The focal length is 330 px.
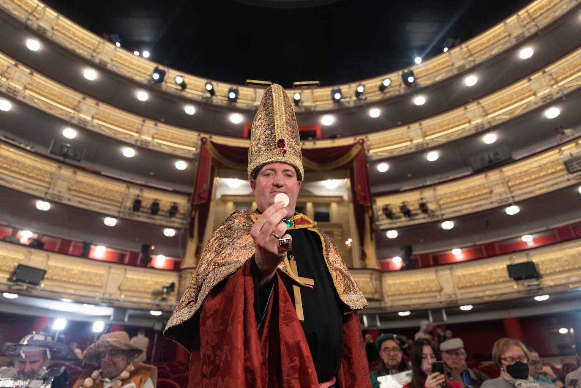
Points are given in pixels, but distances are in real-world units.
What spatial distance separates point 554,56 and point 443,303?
11.0m

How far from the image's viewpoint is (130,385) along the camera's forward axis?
3.04m

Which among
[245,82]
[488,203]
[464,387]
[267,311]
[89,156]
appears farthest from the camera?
[245,82]

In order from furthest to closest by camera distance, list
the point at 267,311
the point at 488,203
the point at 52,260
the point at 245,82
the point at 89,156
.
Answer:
the point at 245,82
the point at 89,156
the point at 488,203
the point at 52,260
the point at 267,311

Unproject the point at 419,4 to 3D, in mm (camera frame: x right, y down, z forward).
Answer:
(7371, -10832, 19031)

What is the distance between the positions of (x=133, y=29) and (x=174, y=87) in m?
6.44

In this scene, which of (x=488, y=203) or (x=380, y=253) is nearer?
(x=488, y=203)

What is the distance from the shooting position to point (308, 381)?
44.9 inches

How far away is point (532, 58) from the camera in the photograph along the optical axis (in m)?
13.5

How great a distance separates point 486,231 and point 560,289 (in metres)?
3.96

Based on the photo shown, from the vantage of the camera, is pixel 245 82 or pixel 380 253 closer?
pixel 380 253

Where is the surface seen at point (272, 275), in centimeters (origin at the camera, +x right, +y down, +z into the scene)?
(-7, 30, 122)

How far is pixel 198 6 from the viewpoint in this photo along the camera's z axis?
66.0 ft

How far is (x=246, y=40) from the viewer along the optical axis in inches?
844

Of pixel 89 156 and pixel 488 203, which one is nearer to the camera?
pixel 488 203

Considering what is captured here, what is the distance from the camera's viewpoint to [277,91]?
207 centimetres

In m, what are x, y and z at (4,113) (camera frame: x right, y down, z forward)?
(-10.32, -2.91, 11.99)

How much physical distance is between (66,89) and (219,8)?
1156cm

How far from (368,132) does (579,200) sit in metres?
7.89

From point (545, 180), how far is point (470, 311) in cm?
506

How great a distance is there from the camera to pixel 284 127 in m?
1.92

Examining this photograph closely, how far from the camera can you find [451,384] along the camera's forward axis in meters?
2.99

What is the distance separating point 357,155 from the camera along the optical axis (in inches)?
519
